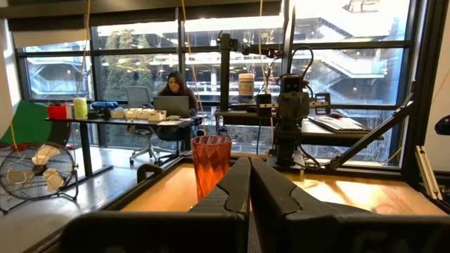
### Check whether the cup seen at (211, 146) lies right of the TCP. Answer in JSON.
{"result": false}

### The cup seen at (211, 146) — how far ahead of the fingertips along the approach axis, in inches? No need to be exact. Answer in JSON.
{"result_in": 14}

